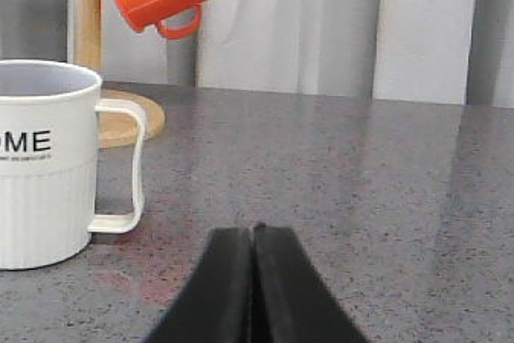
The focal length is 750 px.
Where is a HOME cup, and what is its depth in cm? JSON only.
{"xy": [17, 118], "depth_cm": 37.2}
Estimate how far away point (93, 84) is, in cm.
41.8
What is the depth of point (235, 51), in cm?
76.7
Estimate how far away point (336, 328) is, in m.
0.083
